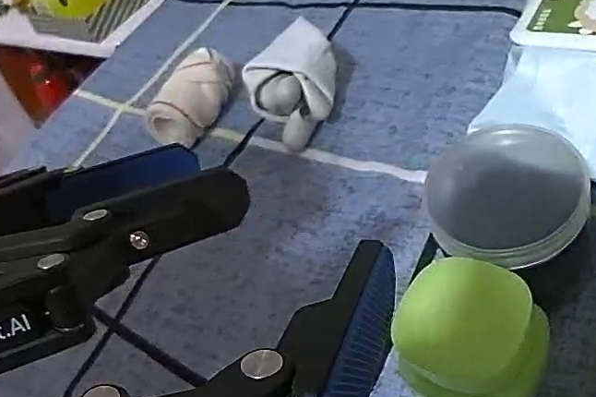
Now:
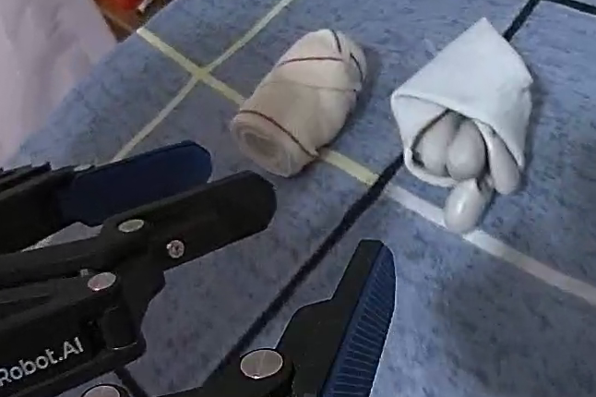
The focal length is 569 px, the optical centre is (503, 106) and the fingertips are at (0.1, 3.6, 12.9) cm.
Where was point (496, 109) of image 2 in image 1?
[306, 62]
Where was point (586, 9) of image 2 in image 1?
[386, 6]
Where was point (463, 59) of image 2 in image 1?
[286, 39]
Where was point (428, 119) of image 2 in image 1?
[264, 78]
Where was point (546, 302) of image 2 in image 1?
[353, 179]
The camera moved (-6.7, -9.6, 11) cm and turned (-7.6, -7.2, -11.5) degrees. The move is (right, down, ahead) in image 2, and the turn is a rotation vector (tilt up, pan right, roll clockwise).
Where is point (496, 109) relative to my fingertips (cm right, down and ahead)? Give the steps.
Same point in image 1: (306, 62)
Lens distortion: small
With the camera's turn undone = (306, 62) rotated by (7.6, 7.2, 11.5) degrees = (399, -43)
Parallax in y = -43 − 109 = -152 px
Pixels from centre = -43 − 106 = -149 px
Depth = (focal length × move down − pixels from centre × move ahead) ÷ parallax = (569 × (-9.6) − (-149) × 11) ÷ (-152) = (-5462.4 − (-1639)) ÷ (-152) = -3823.4 ÷ (-152) = 25.2 cm
Right of the camera = (x − centre x) × depth ÷ focal length = (496 − 503) × 25.2 ÷ 569 = -0.3 cm
Down from the camera = (y − centre y) × depth ÷ focal length = (109 − 106) × 25.2 ÷ 569 = 0.1 cm
From the fingertips = (right, down, depth) − fingertips = (-0.3, 0.1, 25.2) − (0.1, 3.6, 12.9) = (-0.4, -3.5, 12.3) cm
Between the fingers? no
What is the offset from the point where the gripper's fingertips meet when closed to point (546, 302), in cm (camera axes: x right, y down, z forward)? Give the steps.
Same point in image 1: (353, 179)
Lens distortion: small
With the camera's turn undone = (353, 179) rotated by (7.6, 7.2, 11.5) degrees = (424, 79)
Parallax in y = 79 − 302 = -223 px
Pixels from centre = 79 − 106 = -27 px
Depth = (focal length × move down − pixels from centre × move ahead) ÷ parallax = (569 × (-9.6) − (-27) × 11) ÷ (-223) = (-5462.4 − (-297)) ÷ (-223) = -5165.4 ÷ (-223) = 23.2 cm
Right of the camera ≈ 1.8 cm
Down from the camera ≈ 8.3 cm
From the fingertips = (right, down, depth) − fingertips = (1.8, 8.3, 23.2) − (0.1, 3.6, 12.9) = (1.7, 4.7, 10.3) cm
Between the fingers? no
